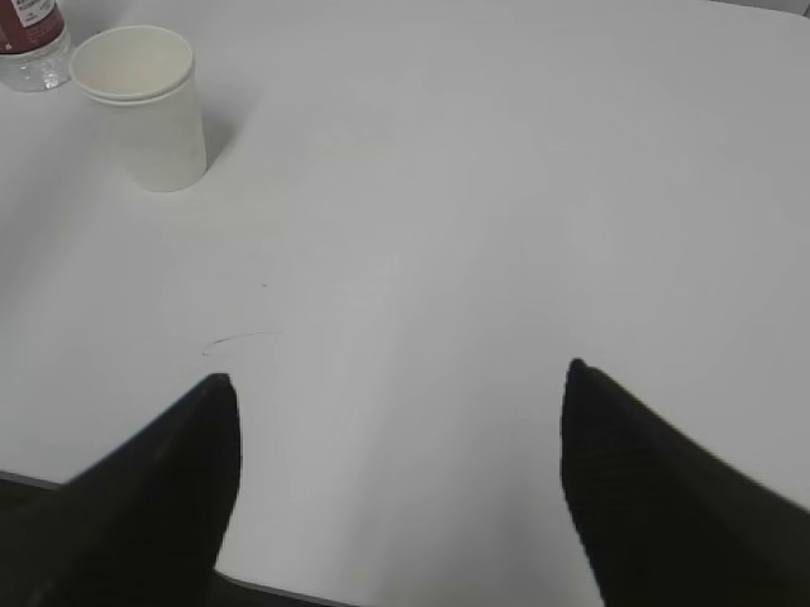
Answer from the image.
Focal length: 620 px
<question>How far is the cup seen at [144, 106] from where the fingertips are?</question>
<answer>Distance from the claw tips to the cup seen at [144, 106] is estimated at 325 mm.</answer>
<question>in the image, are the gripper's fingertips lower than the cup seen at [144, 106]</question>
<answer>Yes.</answer>
